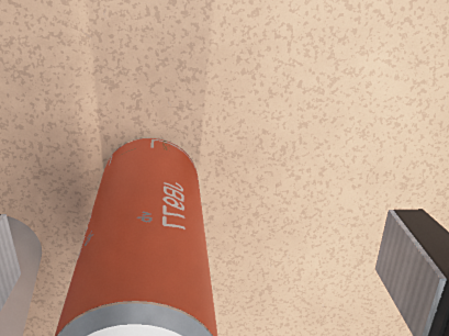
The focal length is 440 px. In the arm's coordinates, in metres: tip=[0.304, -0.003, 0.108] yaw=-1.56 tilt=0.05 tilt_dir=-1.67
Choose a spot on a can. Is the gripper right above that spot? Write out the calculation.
Can: pixel (139, 293)
Spot straight below the gripper: (183, 95)
Gap right in the image: about -0.017 m
Gap up in the image: about -0.021 m
Image right, in the arm's axes = (cos(yaw), sin(yaw)) = (cos(-1.56), sin(-1.56)) = (0.011, -1.000)
Image up, in the arm's axes = (-sin(yaw), cos(yaw)) = (1.000, 0.011)
Move = gap right * image right + gap up * image up = -0.017 * (0.011, -1.000) + (-0.021) * (1.000, 0.011) = (-0.021, 0.017) m
Goal = tip + move = (0.304, -0.003) + (-0.021, 0.017) = (0.283, 0.014) m
Length of the move = sqrt((-0.021)^2 + 0.017^2) = 0.027 m
Lined up (within 0.02 m)? 0.027 >= 0.02, so no
